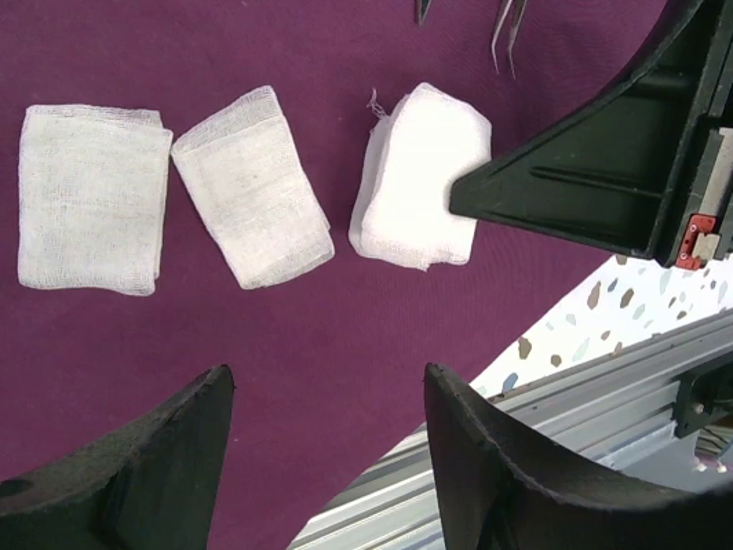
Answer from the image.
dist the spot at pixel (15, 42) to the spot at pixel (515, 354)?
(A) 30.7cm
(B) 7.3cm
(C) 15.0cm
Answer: A
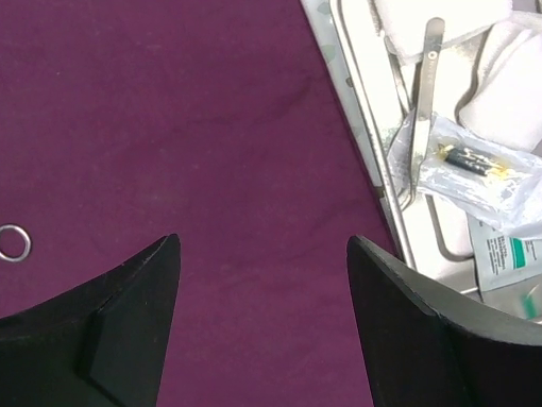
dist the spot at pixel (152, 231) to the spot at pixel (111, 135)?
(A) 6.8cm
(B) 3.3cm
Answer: A
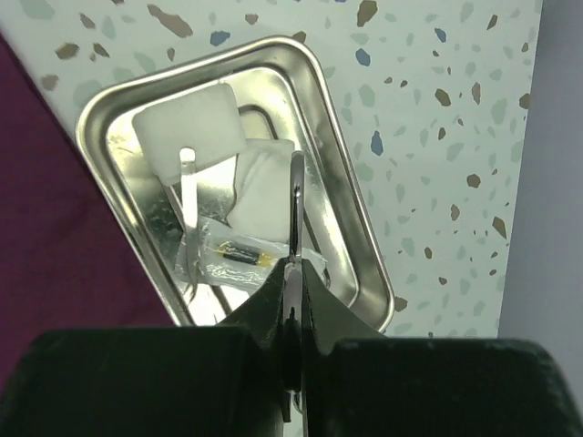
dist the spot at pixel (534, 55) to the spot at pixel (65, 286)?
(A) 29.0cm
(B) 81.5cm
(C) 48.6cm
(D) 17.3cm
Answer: C
